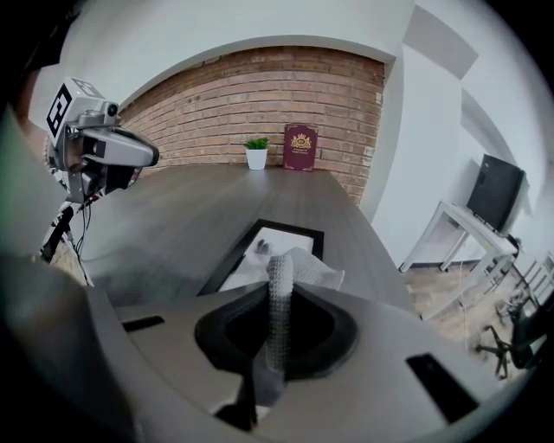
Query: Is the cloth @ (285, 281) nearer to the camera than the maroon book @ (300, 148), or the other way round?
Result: The cloth
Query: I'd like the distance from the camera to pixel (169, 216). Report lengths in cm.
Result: About 23.9 centimetres
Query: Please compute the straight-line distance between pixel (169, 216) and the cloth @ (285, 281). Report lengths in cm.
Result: About 29.6 centimetres
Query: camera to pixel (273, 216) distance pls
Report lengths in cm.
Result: About 25.5 centimetres
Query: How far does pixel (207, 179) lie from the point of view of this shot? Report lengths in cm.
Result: About 47.6 centimetres
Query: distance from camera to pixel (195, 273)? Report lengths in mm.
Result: About 136 millimetres
